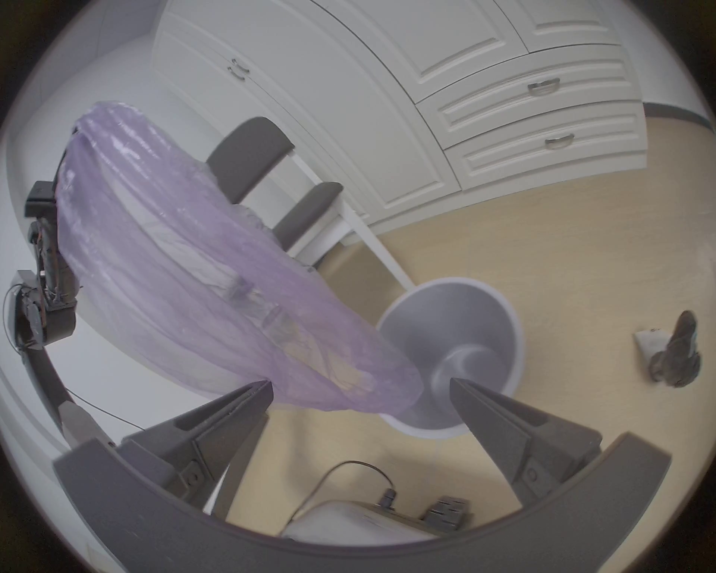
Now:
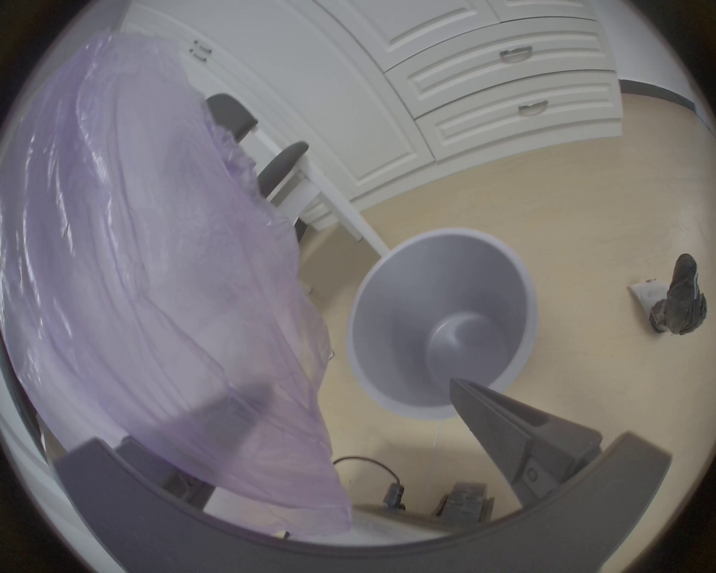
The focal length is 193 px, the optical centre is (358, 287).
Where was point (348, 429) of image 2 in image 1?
[356, 438]
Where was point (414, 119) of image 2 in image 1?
[443, 150]
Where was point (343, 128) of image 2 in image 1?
[375, 155]
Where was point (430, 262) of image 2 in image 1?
[443, 302]
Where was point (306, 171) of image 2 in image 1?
[340, 210]
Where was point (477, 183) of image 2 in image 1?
[500, 216]
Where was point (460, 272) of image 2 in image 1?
[469, 312]
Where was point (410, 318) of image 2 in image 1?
[422, 346]
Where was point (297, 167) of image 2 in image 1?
[331, 209]
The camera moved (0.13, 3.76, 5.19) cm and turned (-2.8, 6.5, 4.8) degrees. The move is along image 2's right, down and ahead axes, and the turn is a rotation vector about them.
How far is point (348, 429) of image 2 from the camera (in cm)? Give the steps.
Match in image 1: (356, 438)
Lens distortion: too large to triangulate
Depth ≈ 42.2 cm
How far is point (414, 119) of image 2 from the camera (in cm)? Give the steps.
Match in image 1: (443, 150)
Lens distortion: too large to triangulate
Depth ≈ 51.1 cm
